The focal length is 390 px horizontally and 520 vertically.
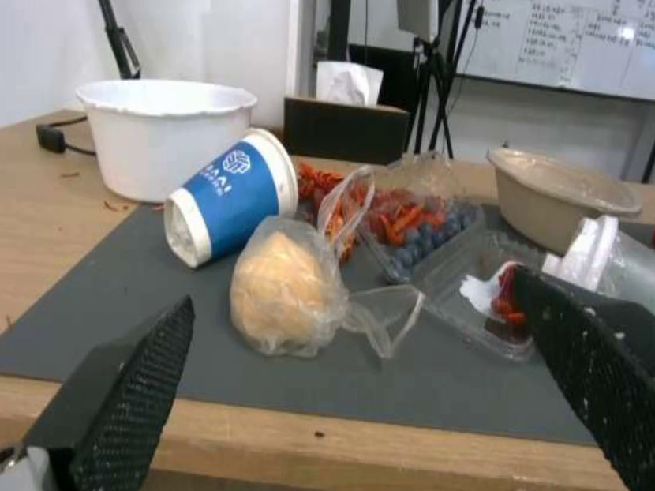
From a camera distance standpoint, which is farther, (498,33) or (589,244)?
(498,33)

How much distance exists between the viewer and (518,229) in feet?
1.742

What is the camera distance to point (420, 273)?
37.1 centimetres

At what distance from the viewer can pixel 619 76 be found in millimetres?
2425

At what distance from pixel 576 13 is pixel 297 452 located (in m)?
2.801

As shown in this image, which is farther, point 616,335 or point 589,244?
point 589,244

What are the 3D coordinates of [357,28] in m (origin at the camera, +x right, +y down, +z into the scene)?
(0.189, -1.033, 2.471)

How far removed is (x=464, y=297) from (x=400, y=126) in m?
0.395

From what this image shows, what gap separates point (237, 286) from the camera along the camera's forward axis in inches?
11.45

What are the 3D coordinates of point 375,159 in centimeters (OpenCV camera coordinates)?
(8.9, -12.2, 73.4)

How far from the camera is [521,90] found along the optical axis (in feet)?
8.617

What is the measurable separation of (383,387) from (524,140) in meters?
2.874

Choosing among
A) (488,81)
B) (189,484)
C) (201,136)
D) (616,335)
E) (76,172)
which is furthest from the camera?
(488,81)

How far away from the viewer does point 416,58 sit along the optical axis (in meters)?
2.315

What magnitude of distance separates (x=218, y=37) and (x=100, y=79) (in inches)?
10.82

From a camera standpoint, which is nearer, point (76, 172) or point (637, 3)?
point (76, 172)

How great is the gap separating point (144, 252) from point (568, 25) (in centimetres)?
272.1

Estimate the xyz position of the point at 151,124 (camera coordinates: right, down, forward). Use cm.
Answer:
(-19.9, -10.2, 42.7)

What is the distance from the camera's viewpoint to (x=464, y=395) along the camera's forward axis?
0.275 m

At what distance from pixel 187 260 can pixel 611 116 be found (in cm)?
321.7

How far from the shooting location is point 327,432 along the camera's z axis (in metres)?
0.237

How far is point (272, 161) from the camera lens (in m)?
0.399

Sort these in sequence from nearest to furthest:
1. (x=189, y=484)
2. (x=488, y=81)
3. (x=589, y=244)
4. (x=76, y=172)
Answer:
1. (x=589, y=244)
2. (x=76, y=172)
3. (x=189, y=484)
4. (x=488, y=81)
